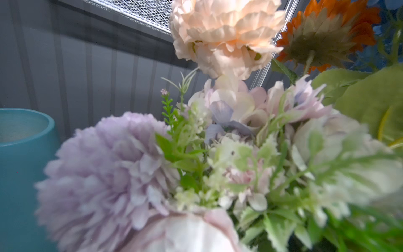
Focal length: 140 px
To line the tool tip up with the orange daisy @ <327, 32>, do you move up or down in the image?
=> up
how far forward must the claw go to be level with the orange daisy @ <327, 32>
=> 13.2cm
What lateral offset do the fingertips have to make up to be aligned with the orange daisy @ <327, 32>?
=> right by 15.0cm
